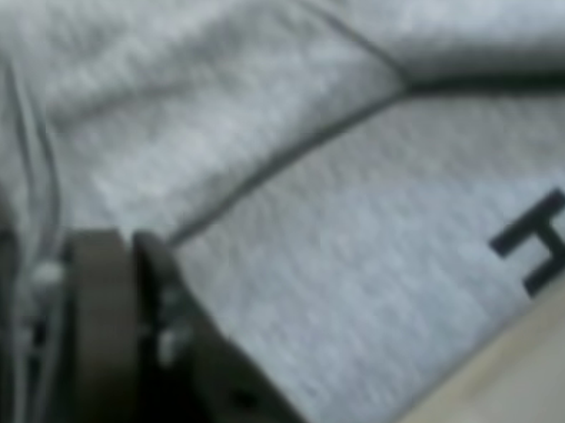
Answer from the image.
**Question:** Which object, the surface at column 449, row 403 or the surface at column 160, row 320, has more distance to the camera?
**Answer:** surface at column 449, row 403

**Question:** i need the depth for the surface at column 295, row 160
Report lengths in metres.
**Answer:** 0.228

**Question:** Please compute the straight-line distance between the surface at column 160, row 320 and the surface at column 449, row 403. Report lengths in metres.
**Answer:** 0.159

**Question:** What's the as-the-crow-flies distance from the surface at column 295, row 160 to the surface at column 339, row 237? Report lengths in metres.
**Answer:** 0.025

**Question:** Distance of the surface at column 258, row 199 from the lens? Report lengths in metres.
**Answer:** 0.220

